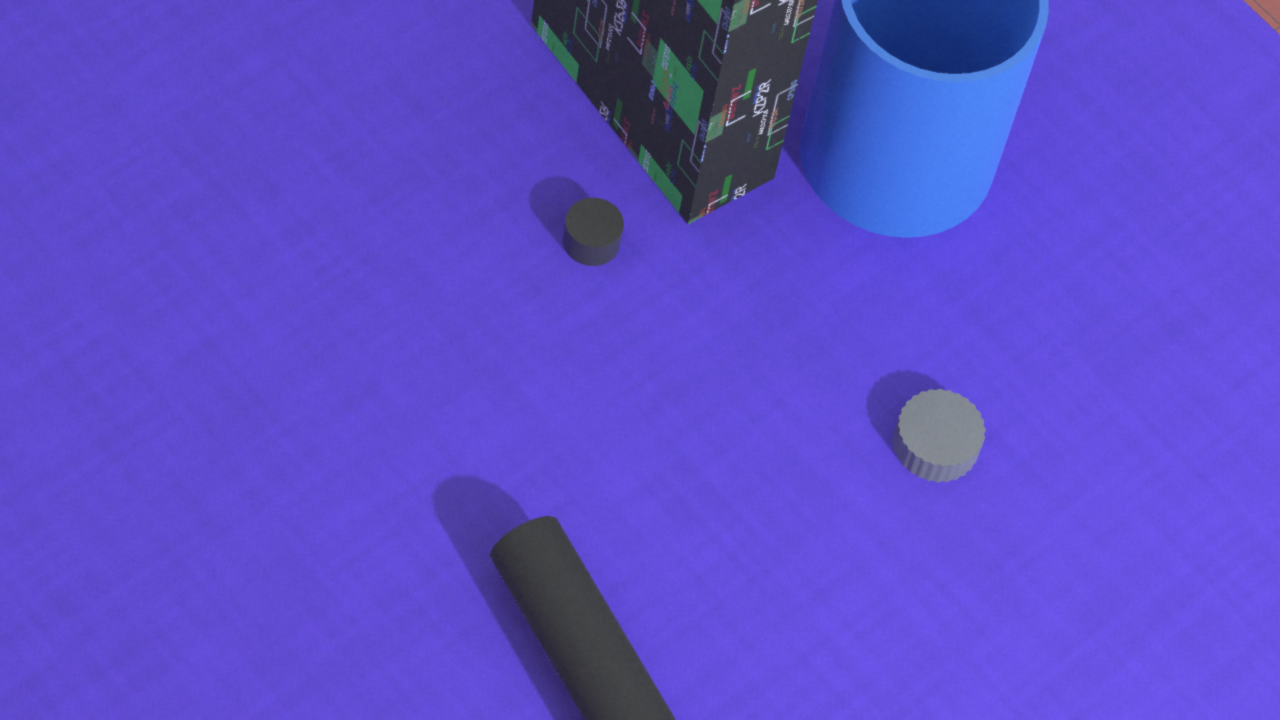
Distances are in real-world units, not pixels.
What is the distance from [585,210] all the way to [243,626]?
7.40 inches

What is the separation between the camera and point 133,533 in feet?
3.65

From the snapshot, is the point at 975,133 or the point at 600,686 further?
the point at 975,133

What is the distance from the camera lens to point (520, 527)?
110.0 centimetres

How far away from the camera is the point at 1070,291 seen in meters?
1.20

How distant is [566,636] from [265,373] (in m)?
0.14

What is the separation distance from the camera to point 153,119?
1193mm

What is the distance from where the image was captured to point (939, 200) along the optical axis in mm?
1182

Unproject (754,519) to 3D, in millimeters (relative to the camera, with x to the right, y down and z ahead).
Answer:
(37, 52, 1139)

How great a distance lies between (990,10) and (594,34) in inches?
5.29

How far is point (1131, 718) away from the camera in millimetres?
1116

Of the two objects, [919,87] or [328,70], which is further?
[328,70]

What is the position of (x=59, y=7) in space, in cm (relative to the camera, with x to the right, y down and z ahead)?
(-20.2, -12.3, 121.2)

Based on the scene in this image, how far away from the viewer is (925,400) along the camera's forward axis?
3.788 ft

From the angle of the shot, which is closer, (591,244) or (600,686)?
(600,686)

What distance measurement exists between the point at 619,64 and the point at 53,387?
0.22 metres

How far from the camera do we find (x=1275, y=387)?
3.885 feet
